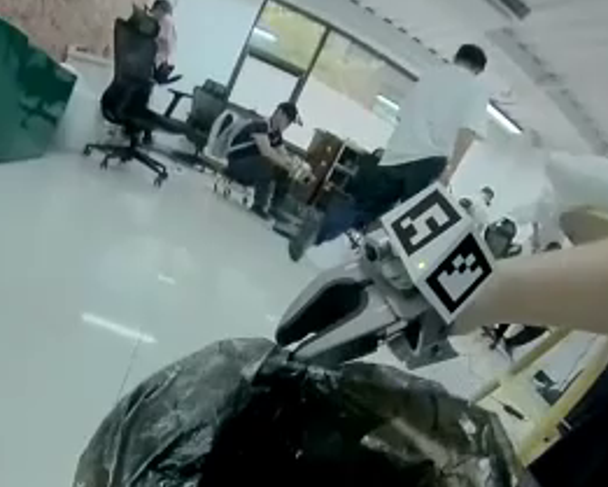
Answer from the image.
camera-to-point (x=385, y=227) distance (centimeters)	33
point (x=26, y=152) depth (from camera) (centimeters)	167
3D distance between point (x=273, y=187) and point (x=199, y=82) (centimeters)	262
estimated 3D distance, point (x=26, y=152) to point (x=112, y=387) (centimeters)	186
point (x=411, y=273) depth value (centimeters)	28
